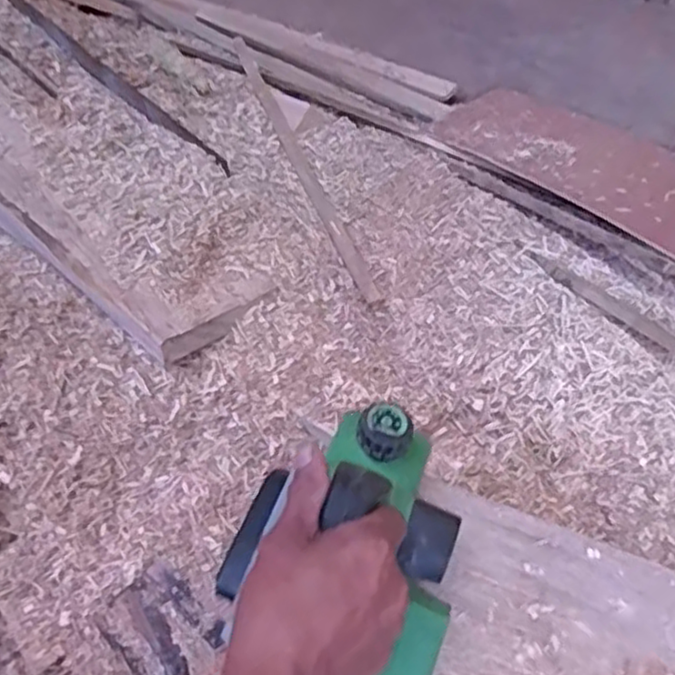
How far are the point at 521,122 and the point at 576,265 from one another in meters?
0.26

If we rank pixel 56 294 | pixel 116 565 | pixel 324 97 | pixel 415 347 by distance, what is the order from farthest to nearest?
1. pixel 324 97
2. pixel 56 294
3. pixel 415 347
4. pixel 116 565

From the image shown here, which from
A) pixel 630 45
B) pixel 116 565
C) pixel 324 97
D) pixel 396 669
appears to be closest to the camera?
pixel 396 669

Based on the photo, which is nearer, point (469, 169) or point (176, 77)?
point (469, 169)

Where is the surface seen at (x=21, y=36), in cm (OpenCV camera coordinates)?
(-45.5, -43.3, 101.9)

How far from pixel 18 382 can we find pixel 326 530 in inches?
18.52

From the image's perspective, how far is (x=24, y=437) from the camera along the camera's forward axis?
2.377 feet

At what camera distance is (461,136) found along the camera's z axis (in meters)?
0.93

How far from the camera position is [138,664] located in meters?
0.61

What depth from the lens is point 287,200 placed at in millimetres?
859

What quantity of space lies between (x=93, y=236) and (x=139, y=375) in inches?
6.82

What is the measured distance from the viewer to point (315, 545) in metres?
0.38

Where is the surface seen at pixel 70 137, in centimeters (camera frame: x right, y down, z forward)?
(-34.1, -25.5, 90.1)

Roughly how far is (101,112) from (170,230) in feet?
0.85

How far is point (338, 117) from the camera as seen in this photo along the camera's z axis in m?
1.00

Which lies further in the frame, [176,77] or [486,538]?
[176,77]

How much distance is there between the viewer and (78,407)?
710 mm

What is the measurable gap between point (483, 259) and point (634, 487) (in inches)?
11.18

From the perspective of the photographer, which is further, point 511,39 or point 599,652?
point 511,39

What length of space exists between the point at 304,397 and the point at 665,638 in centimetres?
37.8

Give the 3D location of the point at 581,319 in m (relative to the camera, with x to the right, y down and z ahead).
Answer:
(0.256, -0.018, 0.745)

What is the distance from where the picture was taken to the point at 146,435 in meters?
0.72

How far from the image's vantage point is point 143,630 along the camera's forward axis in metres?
0.62
